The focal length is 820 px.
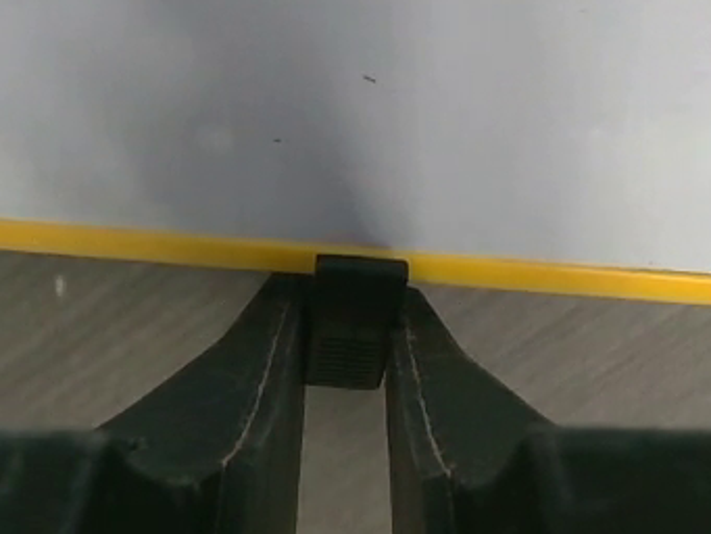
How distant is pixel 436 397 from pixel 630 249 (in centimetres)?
7.7

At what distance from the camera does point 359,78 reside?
144 mm

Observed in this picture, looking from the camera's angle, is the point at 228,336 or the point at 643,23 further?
the point at 643,23

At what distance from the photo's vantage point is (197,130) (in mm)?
147

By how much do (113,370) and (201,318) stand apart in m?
0.020

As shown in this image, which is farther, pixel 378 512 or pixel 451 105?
pixel 378 512

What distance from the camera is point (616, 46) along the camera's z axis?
14.3 centimetres

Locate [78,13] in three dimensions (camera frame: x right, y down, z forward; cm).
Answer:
(-4.9, -4.5, 14.0)

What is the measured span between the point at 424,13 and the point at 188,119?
4.6 cm

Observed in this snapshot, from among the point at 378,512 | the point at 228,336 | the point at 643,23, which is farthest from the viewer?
the point at 378,512

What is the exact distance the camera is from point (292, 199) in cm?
15.0

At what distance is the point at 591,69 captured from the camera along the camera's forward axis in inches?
5.66

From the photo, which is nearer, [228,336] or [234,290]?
[228,336]

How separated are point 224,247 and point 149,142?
0.92 inches

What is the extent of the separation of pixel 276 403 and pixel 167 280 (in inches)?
2.69

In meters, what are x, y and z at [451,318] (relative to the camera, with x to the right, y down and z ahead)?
(0.018, 0.009, 0.157)

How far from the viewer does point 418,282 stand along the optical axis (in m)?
0.154

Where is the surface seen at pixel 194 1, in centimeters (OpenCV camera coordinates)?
(-2.8, -4.7, 14.0)

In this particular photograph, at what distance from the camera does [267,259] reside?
15.1 cm

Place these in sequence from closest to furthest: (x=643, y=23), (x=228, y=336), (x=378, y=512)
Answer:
(x=228, y=336)
(x=643, y=23)
(x=378, y=512)

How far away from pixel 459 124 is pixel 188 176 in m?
0.050

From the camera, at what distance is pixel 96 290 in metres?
0.154

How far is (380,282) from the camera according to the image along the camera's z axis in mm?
129
